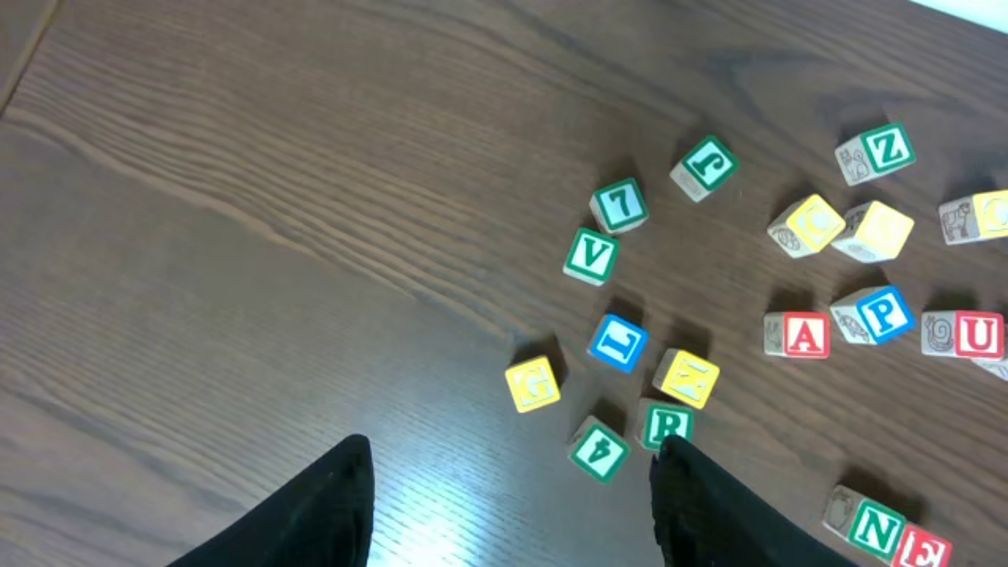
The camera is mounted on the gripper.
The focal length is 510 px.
Prompt: To help someone find the green-framed cube at <618, 205>, should I tell them to look right of the yellow cube at <873, 238> in the image?
Response: no

Prompt: In a horizontally flipped copy of this image, which side of the yellow-faced cube at <533, 386> would the yellow cube at <873, 238> be on, right or left?
Response: left

